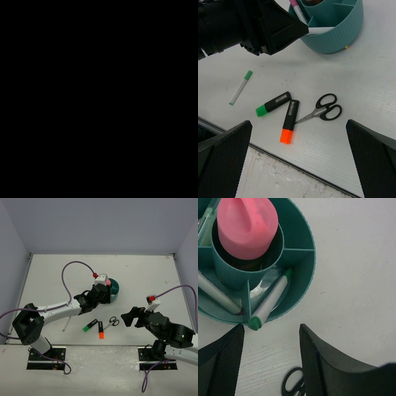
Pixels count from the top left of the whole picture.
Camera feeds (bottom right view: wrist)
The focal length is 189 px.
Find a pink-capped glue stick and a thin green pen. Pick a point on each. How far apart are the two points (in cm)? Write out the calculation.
Pink-capped glue stick: at (248, 221), depth ≈ 11.9 cm
Thin green pen: at (207, 216), depth ≈ 17.7 cm
Gap across the image ≈ 5.7 cm
Depth gap = 17.7 − 11.9 = 5.8 cm
Straight-line distance = √(gap across the image² + depth gap²) = √(5.7² + 5.8²) = 8.1 cm
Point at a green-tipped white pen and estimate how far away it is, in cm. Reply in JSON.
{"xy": [269, 298], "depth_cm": 18.5}
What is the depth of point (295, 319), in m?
0.288
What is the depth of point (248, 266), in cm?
16.3
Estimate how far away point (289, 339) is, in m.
0.283
